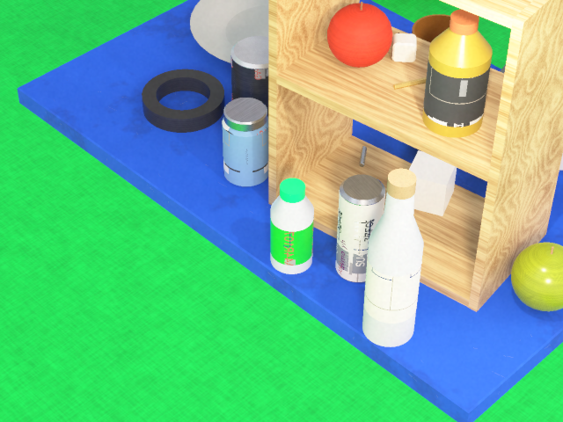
Depth estimate for the jar seen at (245, 141), please. A rough figure will do.
1.6 meters

Could you check which is nearer to the camera, the point at (558, 35) or the point at (69, 28)?
the point at (558, 35)

distance the can seen at (357, 223) and the jar seen at (245, 141)
A rough figure will do.
0.2 meters

